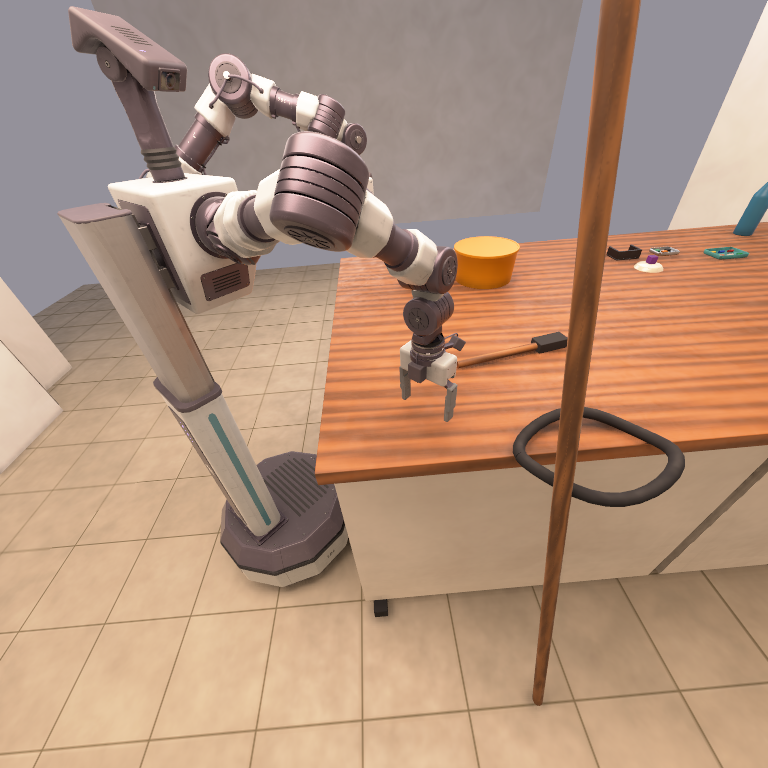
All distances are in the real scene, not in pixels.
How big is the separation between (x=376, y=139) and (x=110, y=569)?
5592 millimetres

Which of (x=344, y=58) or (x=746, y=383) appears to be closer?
(x=746, y=383)

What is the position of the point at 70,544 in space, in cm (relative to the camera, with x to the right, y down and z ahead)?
(-144.8, 74.1, 155.6)

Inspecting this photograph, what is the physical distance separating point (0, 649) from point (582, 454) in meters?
2.09

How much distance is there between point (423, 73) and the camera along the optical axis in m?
4.43

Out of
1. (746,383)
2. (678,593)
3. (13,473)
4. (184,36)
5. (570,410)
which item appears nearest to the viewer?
(570,410)

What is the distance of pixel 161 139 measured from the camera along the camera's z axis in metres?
0.66

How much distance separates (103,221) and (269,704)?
141.5 centimetres

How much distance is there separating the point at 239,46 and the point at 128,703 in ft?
20.15

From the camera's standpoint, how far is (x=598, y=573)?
1.22 metres

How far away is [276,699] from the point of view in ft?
3.59

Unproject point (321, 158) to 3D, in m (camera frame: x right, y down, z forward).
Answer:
(-0.063, -0.228, 0.341)

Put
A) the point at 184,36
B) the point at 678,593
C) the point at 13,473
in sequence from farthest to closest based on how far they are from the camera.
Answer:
the point at 184,36
the point at 13,473
the point at 678,593

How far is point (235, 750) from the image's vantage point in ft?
3.32

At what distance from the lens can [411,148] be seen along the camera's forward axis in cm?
493.5

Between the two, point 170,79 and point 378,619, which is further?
point 378,619

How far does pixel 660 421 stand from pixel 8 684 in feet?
7.14

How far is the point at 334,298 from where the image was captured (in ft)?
11.34

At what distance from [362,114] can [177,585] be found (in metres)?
5.64

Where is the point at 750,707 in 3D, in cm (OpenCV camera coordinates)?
(110.0, 97.1, 101.1)

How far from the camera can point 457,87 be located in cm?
454.1

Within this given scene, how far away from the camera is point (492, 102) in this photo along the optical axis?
15.293 ft

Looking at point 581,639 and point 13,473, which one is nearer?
point 581,639
